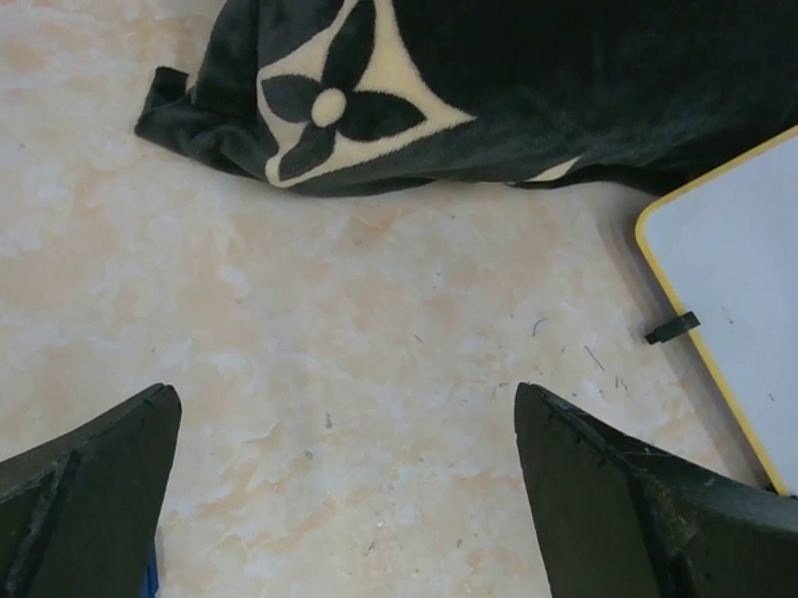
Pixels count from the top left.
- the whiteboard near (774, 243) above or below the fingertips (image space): above
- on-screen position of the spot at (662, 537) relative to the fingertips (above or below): below
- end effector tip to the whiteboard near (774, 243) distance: 17 in
